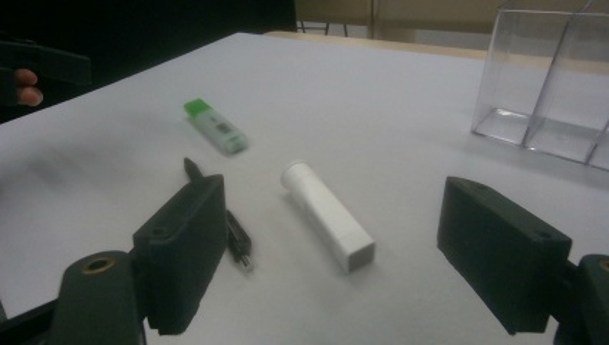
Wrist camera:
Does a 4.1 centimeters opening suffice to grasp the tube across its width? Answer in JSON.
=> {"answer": true}
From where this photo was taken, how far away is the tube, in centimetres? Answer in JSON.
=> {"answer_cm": 19.5}
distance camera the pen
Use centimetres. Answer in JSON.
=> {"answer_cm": 21.1}
